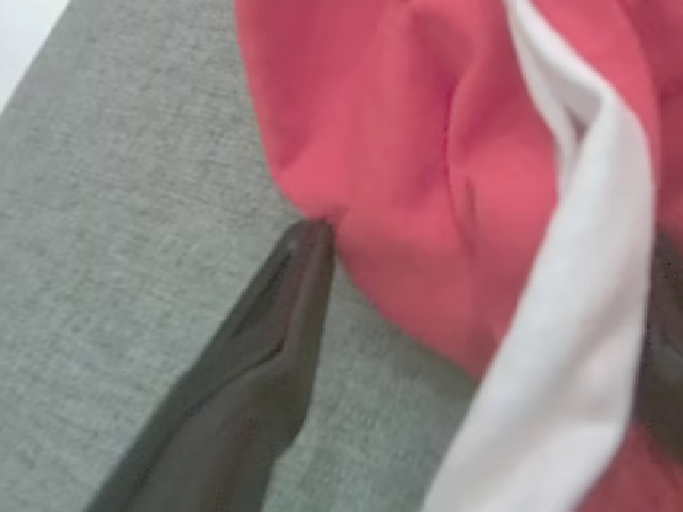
Compute the depth of point (245, 233) in camera coordinates. (Unit: inches) Leave out the unit.
Answer: 5.0
Give the depth of point (60, 467) relative to the camera. (Unit: inches) Leave out the unit.
Answer: 5.0
What is the depth value of point (211, 248) (inches)? Leave out the unit.
Answer: 5.1
